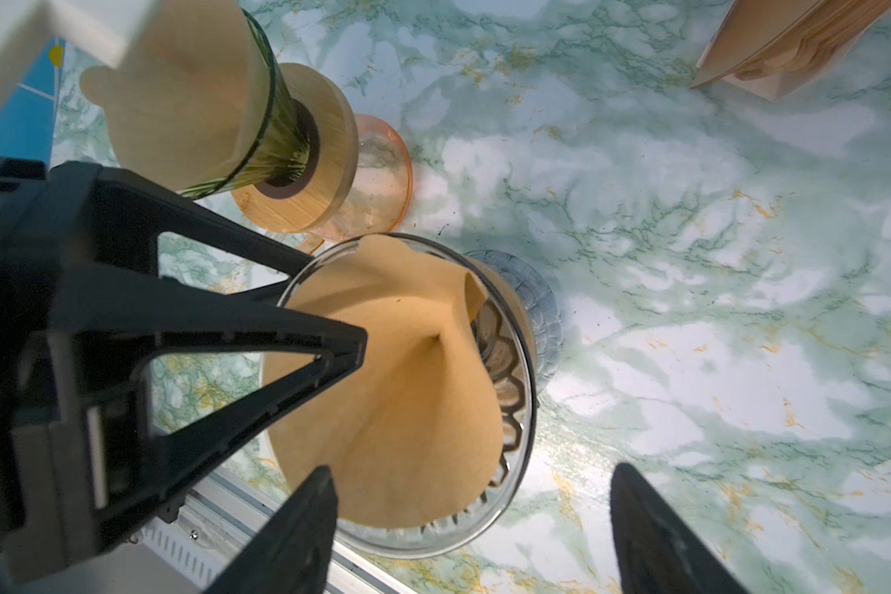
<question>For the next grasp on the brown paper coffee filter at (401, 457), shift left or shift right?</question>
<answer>Left.</answer>
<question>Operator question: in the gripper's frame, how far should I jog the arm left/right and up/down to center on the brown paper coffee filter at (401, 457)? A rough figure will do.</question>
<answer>0.03 meters left, 0.05 meters down.</answer>
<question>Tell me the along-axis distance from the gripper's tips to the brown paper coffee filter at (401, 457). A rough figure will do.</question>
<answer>0.04 meters.</answer>
